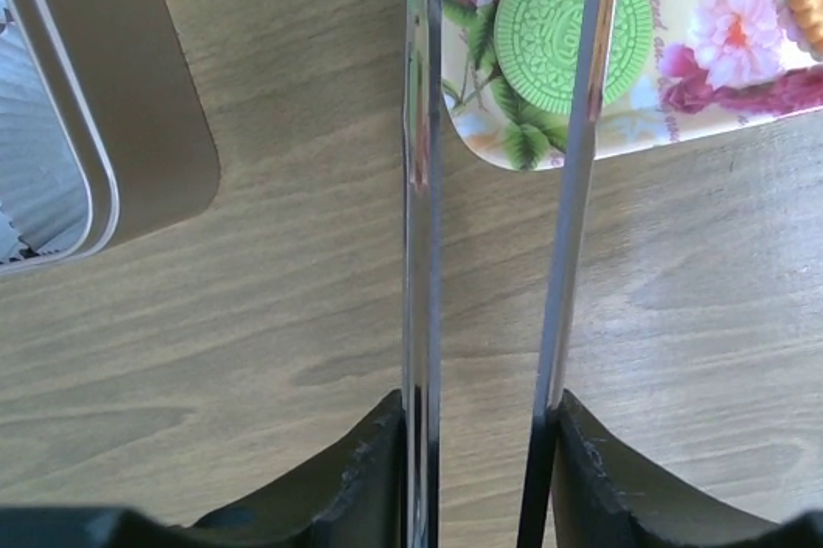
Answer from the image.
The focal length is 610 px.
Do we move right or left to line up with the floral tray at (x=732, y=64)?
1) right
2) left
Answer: 1) right
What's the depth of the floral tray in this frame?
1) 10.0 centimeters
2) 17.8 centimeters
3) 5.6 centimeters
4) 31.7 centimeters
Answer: 2) 17.8 centimeters
